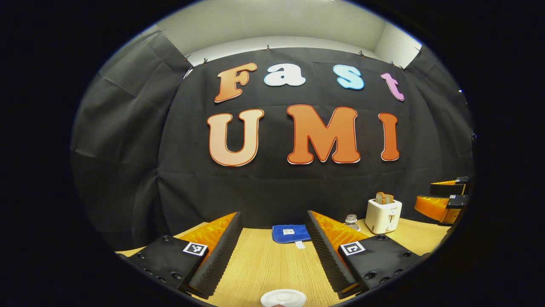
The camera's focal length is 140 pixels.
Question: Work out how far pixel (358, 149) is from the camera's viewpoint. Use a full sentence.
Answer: The z-distance from the camera to pixel (358, 149) is 0.552 m.

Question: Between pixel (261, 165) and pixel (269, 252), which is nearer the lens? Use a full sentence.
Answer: Of pixel (269, 252) and pixel (261, 165), nearest the camera position is pixel (269, 252).

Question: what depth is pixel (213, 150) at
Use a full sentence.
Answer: The camera is separated from pixel (213, 150) by 0.637 m.

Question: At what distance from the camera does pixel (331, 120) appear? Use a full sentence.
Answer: The distance between the camera and pixel (331, 120) comes out to 0.584 m.

